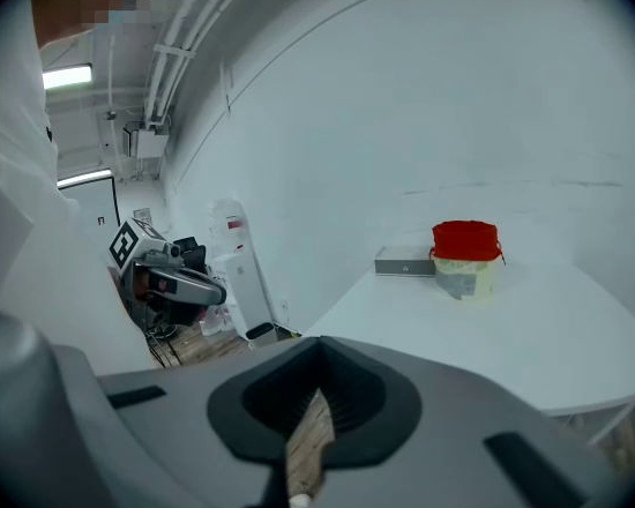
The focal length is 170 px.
1. From the camera's point of view, is the spot at pixel x=263, y=158 or the spot at pixel x=471, y=281 farther away?
The spot at pixel x=263, y=158.
2. Camera distance of the spot at pixel x=376, y=286 in millimetres?
~579 mm.
3. Depth of the spot at pixel x=380, y=141 from the viewer in millimetres?
~631 mm.
4. Depth of the spot at pixel x=389, y=139 from the viewer in millimetres?
~606 mm.
5. I need the depth offset of the spot at pixel x=241, y=98 relative to the spot at pixel x=393, y=178, please. Use millimetres.
~346 mm.
6. For the log: distance between the spot at pixel x=263, y=158 and the spot at pixel x=241, y=98 in millimetres?
~587 mm.
7. Checking: how far is the spot at pixel x=471, y=281 from the spot at pixel x=393, y=178 in millimetres?
~490 mm.
